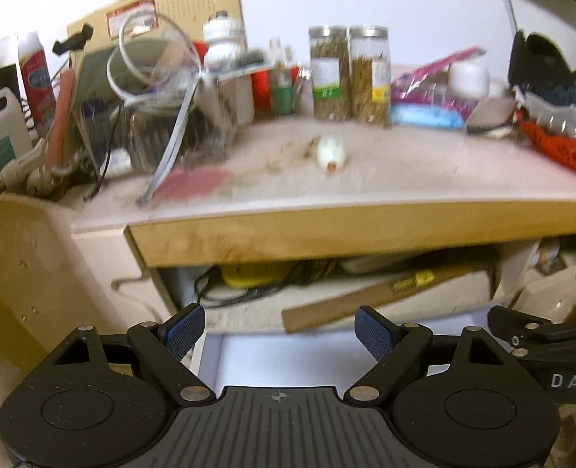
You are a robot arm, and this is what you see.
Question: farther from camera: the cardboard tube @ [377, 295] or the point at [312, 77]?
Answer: the point at [312, 77]

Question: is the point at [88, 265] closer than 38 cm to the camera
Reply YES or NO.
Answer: YES

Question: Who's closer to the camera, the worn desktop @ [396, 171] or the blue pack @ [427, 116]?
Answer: the worn desktop

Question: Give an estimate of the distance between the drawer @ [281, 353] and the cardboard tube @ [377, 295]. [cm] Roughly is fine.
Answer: 17 cm

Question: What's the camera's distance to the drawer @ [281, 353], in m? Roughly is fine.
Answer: 0.39 m

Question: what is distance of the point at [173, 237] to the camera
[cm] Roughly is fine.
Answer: 23 cm

